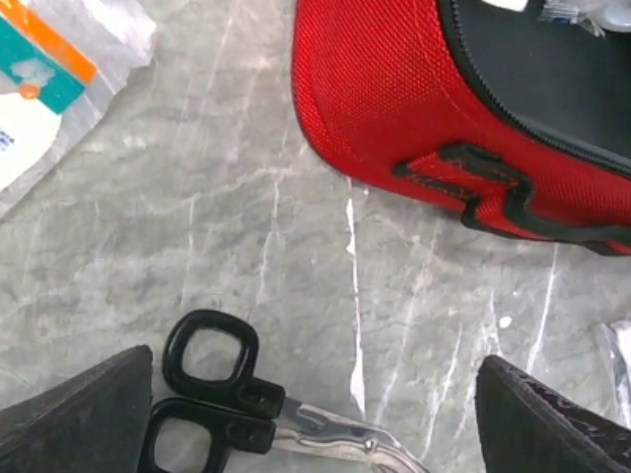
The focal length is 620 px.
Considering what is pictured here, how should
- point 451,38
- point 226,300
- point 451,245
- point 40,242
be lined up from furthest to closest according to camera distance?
point 451,245
point 226,300
point 40,242
point 451,38

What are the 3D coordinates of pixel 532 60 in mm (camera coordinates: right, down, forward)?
(106, -86, 306)

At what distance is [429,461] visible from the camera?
0.259 m

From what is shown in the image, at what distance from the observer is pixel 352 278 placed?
250mm

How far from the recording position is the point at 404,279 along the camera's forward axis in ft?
0.861

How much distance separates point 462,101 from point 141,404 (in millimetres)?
120

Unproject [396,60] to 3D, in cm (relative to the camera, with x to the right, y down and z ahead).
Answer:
(2.5, -5.2, 19.0)

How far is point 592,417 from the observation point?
0.324ft

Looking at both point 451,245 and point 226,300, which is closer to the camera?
point 226,300

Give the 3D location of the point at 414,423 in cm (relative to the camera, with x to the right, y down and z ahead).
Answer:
(4.2, 8.0, 25.7)

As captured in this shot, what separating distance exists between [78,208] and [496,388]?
14.2cm

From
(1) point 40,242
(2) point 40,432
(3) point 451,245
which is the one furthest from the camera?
(3) point 451,245

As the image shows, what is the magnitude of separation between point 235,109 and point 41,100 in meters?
0.066

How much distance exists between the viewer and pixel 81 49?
7.91 inches

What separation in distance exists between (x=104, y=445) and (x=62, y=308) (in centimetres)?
8.8

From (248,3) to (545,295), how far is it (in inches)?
7.63

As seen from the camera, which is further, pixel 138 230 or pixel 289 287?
pixel 289 287

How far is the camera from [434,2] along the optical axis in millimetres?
173

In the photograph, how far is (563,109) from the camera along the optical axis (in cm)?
31.5

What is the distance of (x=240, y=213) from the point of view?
22.9 centimetres

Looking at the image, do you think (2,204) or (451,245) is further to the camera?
(451,245)

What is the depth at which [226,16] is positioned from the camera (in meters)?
0.235

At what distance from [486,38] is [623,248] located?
11.5cm
